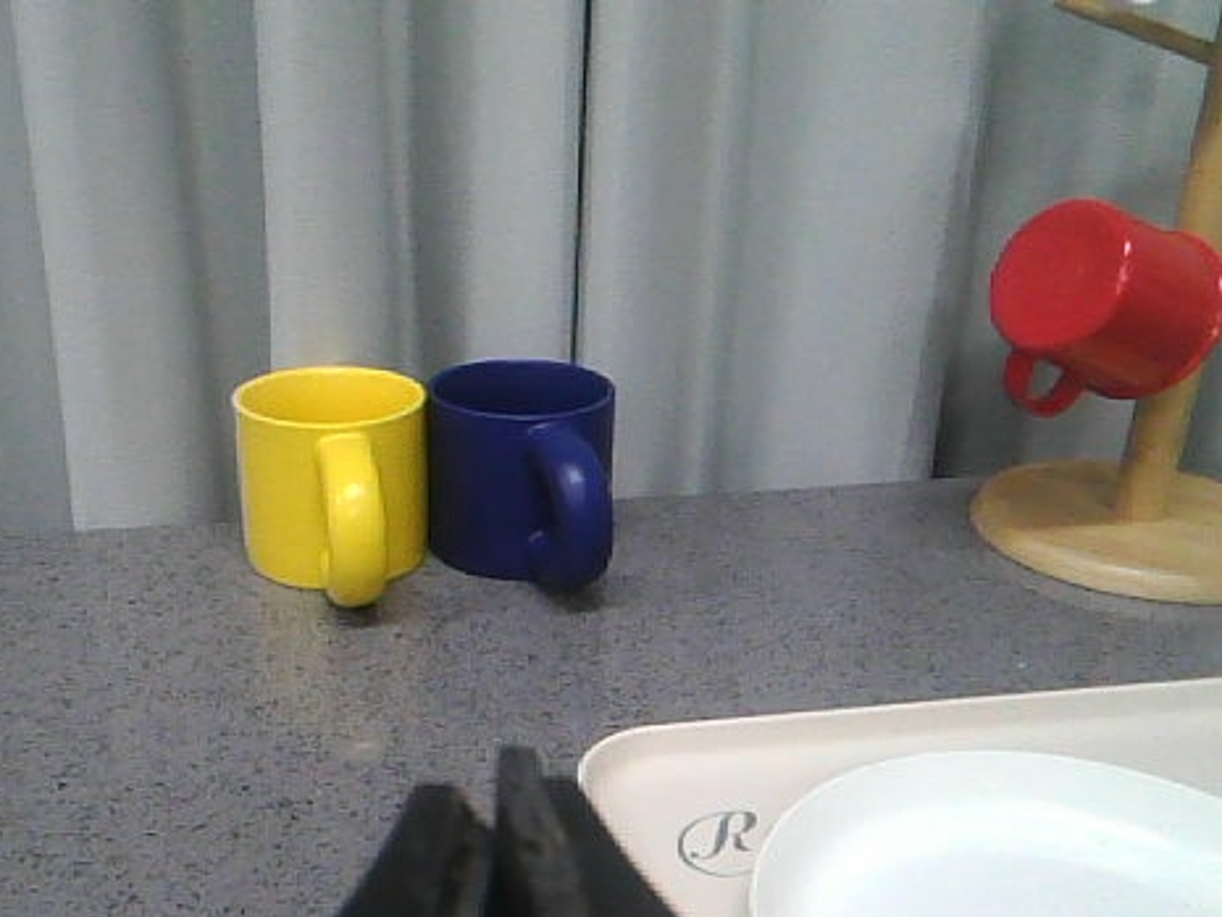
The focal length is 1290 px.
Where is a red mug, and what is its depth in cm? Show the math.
Location: (1102, 295)
Edges: (1092, 201), (1129, 397)
Apparent size = sqrt((1129 - 1092)**2 + (397 - 201)**2) = 199 px
Actual size ~ 8.6 cm
Distance from the camera = focal length * actual size / apparent size = 1290 * 8.6 / 199 = 55.7 cm
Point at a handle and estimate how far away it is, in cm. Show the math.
Location: (356, 518)
Edges: (350, 434), (354, 605)
Apparent size = sqrt((354 - 350)**2 + (605 - 434)**2) = 171 px
Actual size ~ 7.3 cm
Distance from the camera = focal length * actual size / apparent size = 1290 * 7.3 / 171 = 55.1 cm
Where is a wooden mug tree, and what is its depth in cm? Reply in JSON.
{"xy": [1136, 526], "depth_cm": 62.3}
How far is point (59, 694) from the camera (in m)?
0.507
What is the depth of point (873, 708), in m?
0.469
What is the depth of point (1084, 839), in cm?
41.5
